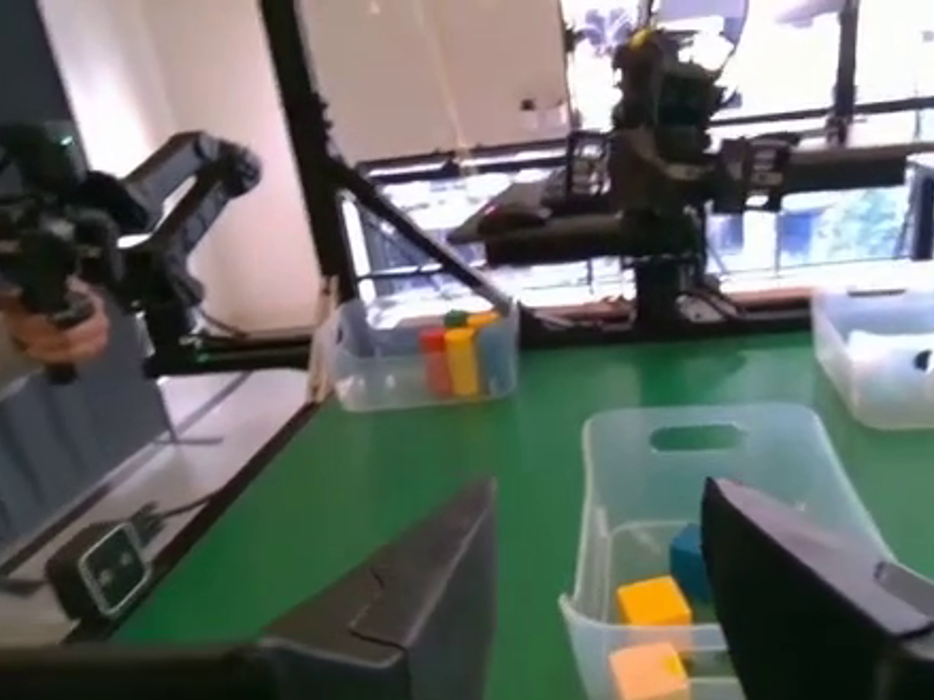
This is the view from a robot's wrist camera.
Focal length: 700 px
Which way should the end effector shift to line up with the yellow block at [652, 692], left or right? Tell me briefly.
It's right for the yellow block at [652, 692].

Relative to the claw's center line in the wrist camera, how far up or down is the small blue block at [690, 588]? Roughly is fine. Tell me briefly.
The small blue block at [690, 588] is 18 centimetres down.

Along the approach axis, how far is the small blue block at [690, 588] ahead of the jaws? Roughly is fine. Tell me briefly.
Still 22 centimetres.

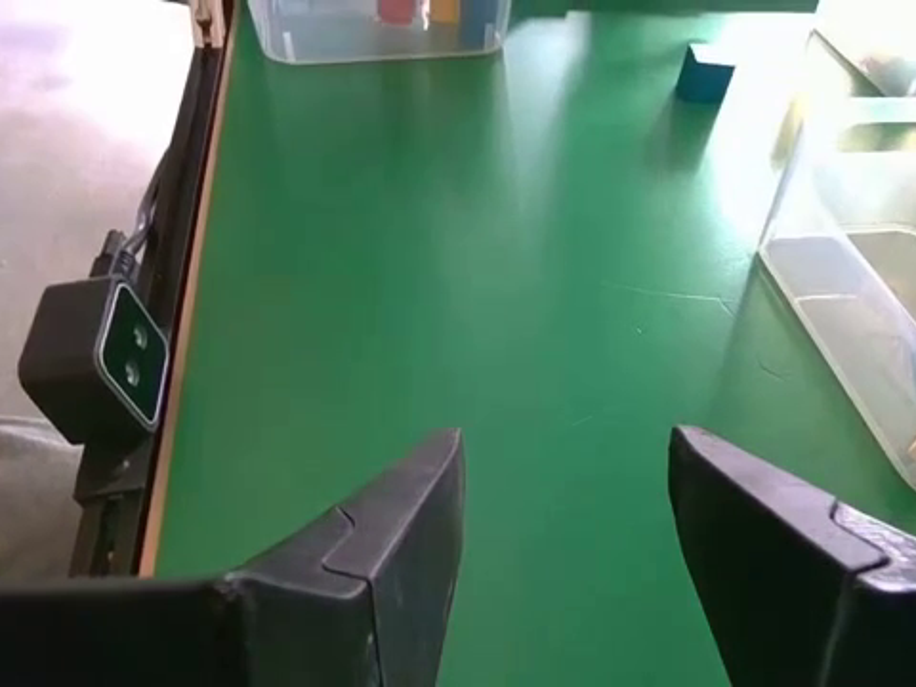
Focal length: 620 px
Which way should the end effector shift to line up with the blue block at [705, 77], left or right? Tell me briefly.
It's right for the blue block at [705, 77].

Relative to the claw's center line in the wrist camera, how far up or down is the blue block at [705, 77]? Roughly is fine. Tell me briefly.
The blue block at [705, 77] is 8 centimetres up.

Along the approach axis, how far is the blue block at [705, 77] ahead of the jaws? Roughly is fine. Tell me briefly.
Still 39 centimetres.

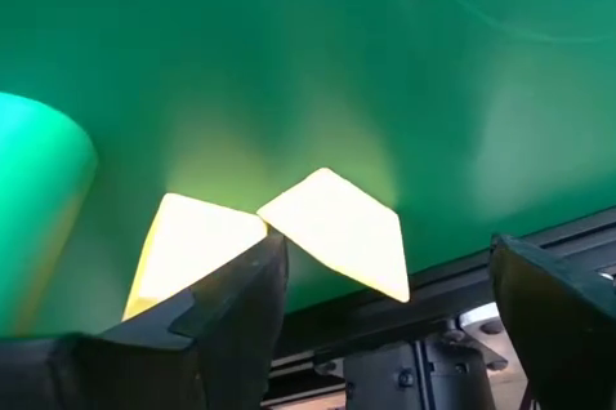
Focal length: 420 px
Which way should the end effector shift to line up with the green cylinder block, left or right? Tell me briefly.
It's left for the green cylinder block.

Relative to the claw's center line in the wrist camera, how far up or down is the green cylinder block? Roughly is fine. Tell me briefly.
The green cylinder block is 3 centimetres up.

